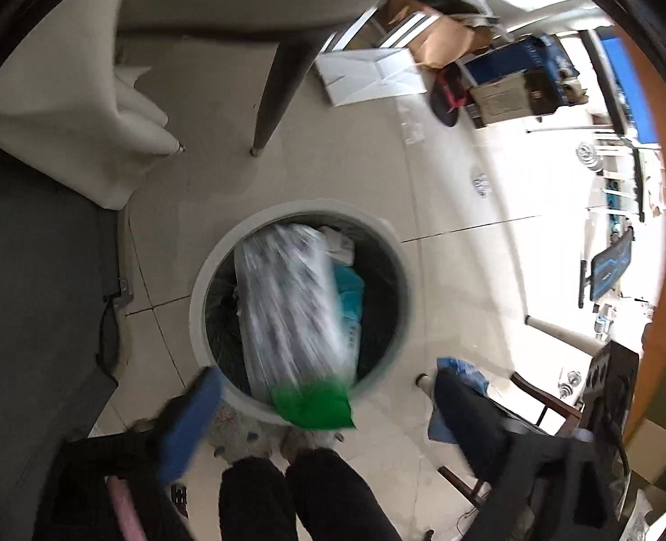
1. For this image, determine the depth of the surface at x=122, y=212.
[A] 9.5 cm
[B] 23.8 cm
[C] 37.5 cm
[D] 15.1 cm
[C] 37.5 cm
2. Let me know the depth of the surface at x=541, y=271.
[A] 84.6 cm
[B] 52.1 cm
[A] 84.6 cm
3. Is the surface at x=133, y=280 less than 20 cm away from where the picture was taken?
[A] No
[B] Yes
[A] No
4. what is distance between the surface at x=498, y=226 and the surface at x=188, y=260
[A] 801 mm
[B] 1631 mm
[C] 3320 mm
[A] 801 mm
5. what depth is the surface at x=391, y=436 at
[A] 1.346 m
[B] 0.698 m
[B] 0.698 m
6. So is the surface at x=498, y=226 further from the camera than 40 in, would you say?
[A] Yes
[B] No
[B] No
